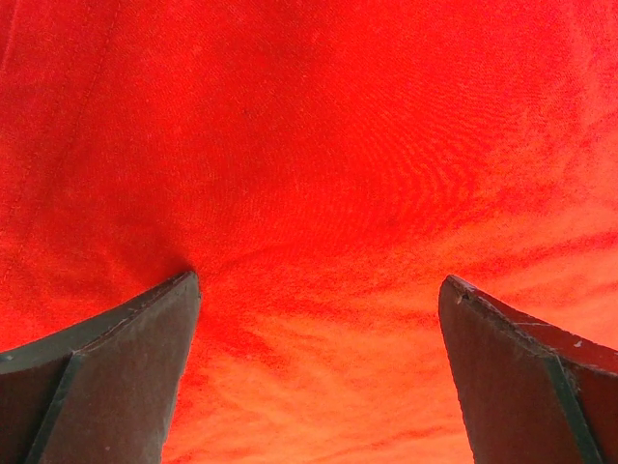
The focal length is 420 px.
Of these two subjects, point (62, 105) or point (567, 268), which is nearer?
point (62, 105)

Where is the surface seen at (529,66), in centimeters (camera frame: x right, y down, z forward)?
(7.7, -5.8, 14.4)

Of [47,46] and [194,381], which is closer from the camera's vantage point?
[47,46]

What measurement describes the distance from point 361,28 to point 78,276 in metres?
0.12

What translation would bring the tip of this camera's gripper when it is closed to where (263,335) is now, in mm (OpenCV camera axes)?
(-21, 24, 26)

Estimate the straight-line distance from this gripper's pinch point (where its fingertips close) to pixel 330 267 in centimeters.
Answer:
1.9

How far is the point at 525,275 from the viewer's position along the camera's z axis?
20.0 centimetres

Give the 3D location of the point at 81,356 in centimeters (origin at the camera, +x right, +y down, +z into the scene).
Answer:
(-4.3, 2.4, 7.9)

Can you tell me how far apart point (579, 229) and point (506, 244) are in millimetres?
41

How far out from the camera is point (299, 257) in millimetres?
160

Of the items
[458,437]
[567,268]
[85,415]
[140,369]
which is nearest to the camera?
[85,415]

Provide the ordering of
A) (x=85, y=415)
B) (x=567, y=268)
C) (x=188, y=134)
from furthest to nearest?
(x=567, y=268) → (x=188, y=134) → (x=85, y=415)

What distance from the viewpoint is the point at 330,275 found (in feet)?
0.55

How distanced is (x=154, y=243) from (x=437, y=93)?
0.11m

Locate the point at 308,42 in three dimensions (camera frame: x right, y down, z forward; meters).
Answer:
(0.000, -0.056, 0.122)

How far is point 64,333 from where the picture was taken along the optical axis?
9.4cm

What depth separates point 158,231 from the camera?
0.14 meters

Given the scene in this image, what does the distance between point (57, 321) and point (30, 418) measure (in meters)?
0.09

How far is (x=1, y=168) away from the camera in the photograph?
116 mm

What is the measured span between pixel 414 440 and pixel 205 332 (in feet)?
0.53

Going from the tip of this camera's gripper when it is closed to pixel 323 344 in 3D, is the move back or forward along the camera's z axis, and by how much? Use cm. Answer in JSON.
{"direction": "forward", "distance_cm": 3.8}

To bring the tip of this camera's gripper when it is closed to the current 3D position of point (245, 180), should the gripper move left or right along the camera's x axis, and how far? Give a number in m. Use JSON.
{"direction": "left", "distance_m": 0.023}

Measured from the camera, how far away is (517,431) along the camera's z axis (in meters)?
0.09

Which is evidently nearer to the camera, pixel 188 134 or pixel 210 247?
pixel 188 134

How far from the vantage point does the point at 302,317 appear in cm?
17.6

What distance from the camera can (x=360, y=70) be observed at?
130 mm
